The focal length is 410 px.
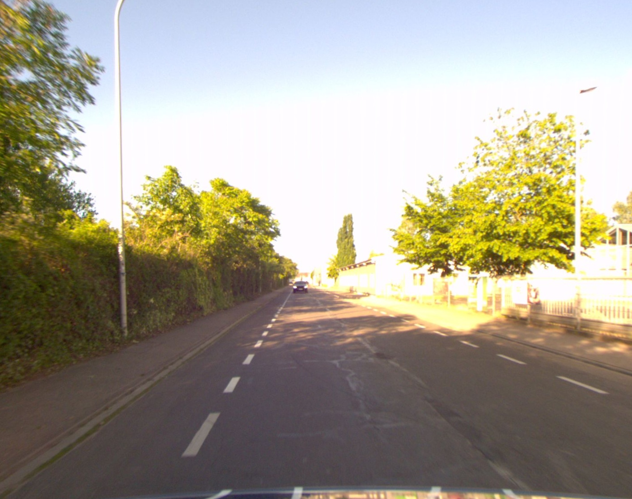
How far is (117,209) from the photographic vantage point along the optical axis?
9.50 m

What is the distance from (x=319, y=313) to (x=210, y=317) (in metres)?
4.75

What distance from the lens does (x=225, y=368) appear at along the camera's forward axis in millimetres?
7614

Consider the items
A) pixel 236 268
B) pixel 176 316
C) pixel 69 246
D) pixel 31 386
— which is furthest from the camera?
pixel 236 268

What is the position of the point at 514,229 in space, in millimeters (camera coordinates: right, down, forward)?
(6879, -635, 14672)

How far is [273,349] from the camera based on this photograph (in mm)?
9672

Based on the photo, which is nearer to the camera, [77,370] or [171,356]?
[77,370]

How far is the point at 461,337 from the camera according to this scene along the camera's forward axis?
407 inches

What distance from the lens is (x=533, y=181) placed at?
1408cm

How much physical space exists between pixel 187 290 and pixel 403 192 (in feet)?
41.2

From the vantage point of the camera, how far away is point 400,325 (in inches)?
491

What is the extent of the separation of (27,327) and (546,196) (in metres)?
15.5

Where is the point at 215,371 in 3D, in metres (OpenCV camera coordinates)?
(-1.88, 2.28, 7.31)

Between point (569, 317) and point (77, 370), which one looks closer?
point (77, 370)

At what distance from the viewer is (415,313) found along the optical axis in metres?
17.3

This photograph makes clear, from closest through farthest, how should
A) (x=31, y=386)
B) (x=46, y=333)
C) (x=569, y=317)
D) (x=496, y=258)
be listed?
(x=31, y=386) → (x=46, y=333) → (x=569, y=317) → (x=496, y=258)

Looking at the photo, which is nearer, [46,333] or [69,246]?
[46,333]

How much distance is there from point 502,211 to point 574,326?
5.08m

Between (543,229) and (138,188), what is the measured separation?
13.4 meters

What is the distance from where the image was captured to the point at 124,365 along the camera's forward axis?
7661 millimetres

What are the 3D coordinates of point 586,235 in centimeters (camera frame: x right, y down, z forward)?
(922, -43, 1450)

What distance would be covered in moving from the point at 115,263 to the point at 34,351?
3.31m

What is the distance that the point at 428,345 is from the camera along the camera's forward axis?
350 inches
